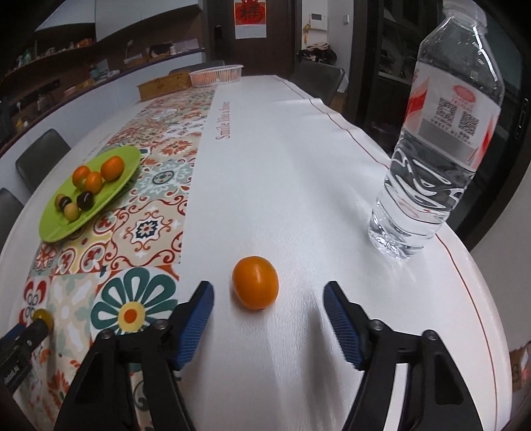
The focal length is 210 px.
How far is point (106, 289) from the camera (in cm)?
13.3
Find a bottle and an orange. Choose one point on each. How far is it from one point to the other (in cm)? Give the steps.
Bottle: pixel (432, 133), depth ≈ 7.5 cm
Orange: pixel (255, 278), depth ≈ 12.0 cm
Difference in the image plane ≈ 12.7 cm
Depth difference = 12.0 − 7.5 = 4.5 cm
Distance = √(difference in the image plane² + depth difference²) = √(12.7² + 4.5²) = 13.5 cm
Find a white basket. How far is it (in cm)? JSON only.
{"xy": [209, 77], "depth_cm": 68.5}
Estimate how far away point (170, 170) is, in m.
0.24
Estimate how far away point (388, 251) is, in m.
0.15
